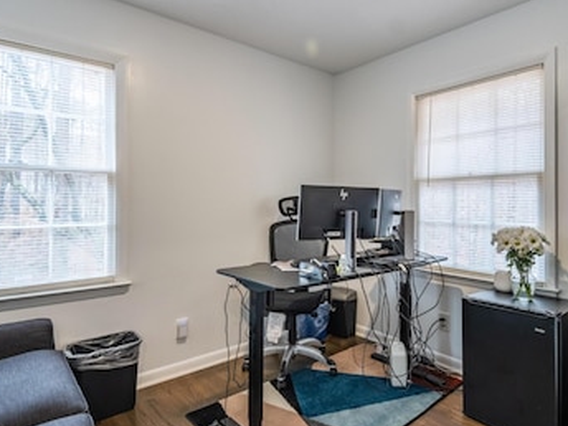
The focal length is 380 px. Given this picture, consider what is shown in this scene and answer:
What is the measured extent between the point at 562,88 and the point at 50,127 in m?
3.24

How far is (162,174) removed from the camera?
2877 mm

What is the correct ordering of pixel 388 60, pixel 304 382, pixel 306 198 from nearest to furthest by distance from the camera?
pixel 306 198, pixel 304 382, pixel 388 60

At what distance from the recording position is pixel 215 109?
3.13m

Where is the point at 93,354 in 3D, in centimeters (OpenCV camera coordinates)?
(-109, 82, 235)

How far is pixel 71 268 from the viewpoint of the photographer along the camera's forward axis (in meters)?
2.61

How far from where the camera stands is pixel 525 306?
2.02m

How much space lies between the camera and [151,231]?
9.33ft

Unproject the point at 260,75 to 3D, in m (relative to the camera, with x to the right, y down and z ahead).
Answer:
(-0.19, -1.23, 3.39)

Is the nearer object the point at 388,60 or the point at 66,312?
the point at 66,312

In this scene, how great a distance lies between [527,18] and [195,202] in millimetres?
2704

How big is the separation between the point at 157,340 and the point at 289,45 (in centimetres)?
259

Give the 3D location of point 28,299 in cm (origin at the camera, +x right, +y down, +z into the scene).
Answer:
(-150, 51, 243)

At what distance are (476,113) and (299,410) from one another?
245cm

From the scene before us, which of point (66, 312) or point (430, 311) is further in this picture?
point (430, 311)

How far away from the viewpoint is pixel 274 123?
3.50m

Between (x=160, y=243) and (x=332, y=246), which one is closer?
(x=160, y=243)

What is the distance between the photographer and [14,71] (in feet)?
7.89

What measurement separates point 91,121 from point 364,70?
2.40 m

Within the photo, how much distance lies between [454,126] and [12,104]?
3.01 metres

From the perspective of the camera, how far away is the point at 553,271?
2260 millimetres

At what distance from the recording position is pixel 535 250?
210 cm

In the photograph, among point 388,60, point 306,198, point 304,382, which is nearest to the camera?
point 306,198
